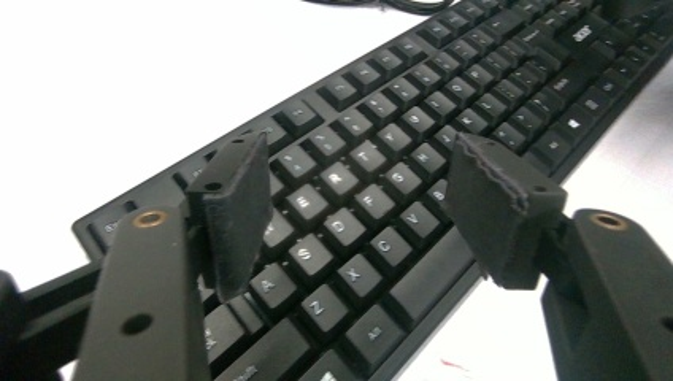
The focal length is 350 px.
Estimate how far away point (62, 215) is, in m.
0.155
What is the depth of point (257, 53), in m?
0.221
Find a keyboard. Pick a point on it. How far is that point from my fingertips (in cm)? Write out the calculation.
Where the fingertips would meet: at (351, 175), depth: about 10.8 cm
Keyboard: at (523, 73), depth: about 20.7 cm
Ahead = object depth - fingertip depth = 20.7 - 10.8 = 9.9 cm
Right of the fingertips: about 10.8 cm
Down from the fingertips: about -6.6 cm
Distance = sqrt(ahead^2 + right^2 + down^2) = sqrt(9.9^2 + 10.8^2 + (-6.6)^2) = 16.1 cm
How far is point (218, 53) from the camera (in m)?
0.217
